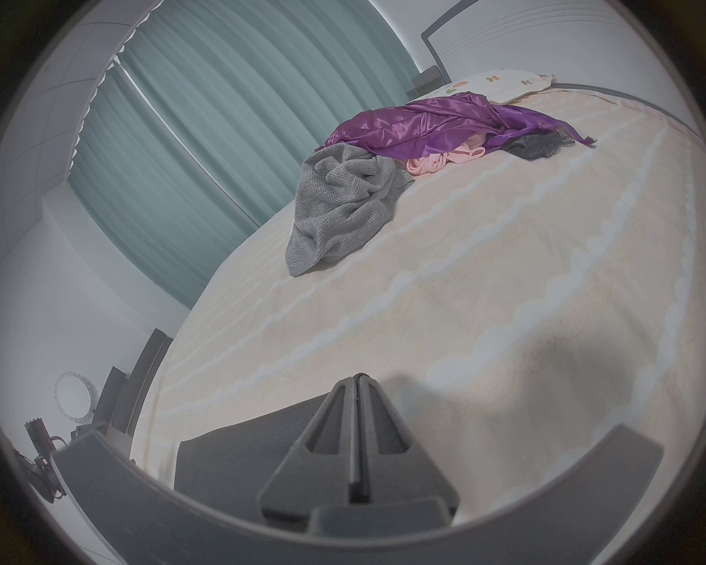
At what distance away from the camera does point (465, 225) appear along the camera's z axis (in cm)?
15.4

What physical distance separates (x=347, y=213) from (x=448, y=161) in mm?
203

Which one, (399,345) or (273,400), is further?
(273,400)

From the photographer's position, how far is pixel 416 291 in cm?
14.1

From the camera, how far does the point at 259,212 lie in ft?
4.564

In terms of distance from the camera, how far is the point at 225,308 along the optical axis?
42.1 centimetres

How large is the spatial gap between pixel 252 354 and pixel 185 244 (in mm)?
1985

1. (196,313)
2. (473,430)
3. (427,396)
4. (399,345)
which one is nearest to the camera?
(473,430)

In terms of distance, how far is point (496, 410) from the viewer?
6.7cm

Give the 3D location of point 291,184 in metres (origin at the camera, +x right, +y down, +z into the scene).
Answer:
(-0.456, -0.739, 1.293)

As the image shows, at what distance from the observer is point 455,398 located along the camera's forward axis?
0.083 meters

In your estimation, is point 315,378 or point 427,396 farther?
point 315,378

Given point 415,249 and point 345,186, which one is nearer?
point 415,249

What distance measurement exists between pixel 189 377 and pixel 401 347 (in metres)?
0.453

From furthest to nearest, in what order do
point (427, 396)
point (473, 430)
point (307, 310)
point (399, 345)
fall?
1. point (307, 310)
2. point (399, 345)
3. point (427, 396)
4. point (473, 430)

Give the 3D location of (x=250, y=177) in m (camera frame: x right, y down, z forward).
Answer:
(-0.762, -0.792, 1.211)

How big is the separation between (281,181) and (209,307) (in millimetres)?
1103

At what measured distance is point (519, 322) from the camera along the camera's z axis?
0.084m

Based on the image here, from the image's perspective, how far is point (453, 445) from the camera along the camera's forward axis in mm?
68

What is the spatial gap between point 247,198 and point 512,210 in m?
1.636

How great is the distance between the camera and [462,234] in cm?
15.0

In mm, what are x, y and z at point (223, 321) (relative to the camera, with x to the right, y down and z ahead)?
(-289, 86, 372)

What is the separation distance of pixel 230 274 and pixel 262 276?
1.432 feet
